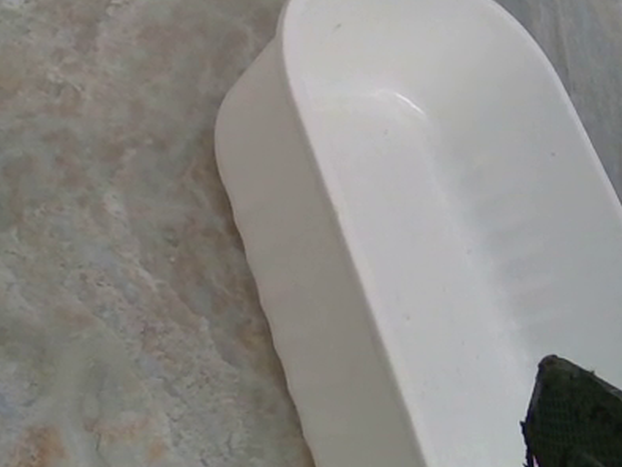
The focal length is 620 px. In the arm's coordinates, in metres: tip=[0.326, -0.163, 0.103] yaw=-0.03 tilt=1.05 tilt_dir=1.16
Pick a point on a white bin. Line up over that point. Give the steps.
White bin: pixel (430, 213)
Going straight down, the gripper lands at: (38, 438)
Gap right in the image: about 0.173 m
Gap up in the image: about 0.105 m
Image right, in the arm's axes = (cos(yaw), sin(yaw)) = (cos(-0.03), sin(-0.03)) = (1.000, -0.030)
Image up, in the arm's axes = (-sin(yaw), cos(yaw)) = (0.030, 1.000)
Move = gap right * image right + gap up * image up = 0.173 * (1.000, -0.030) + 0.105 * (0.030, 1.000) = (0.176, 0.100) m
New position = tip + move = (0.326, -0.163) + (0.176, 0.100) = (0.502, -0.063) m
Distance to move = sqrt(0.176^2 + 0.100^2) = 0.202 m
Already lined up (within 0.02 m)? 0.202 >= 0.02, so no
